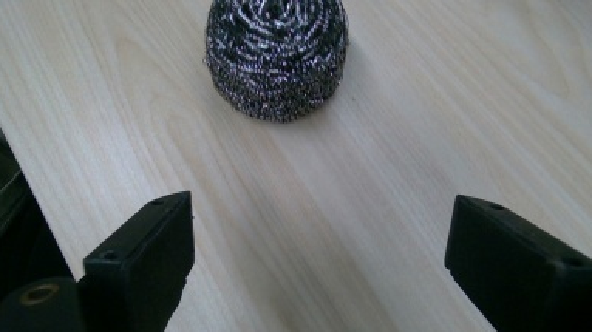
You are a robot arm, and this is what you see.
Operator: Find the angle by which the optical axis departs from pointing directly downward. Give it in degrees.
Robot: 14°.
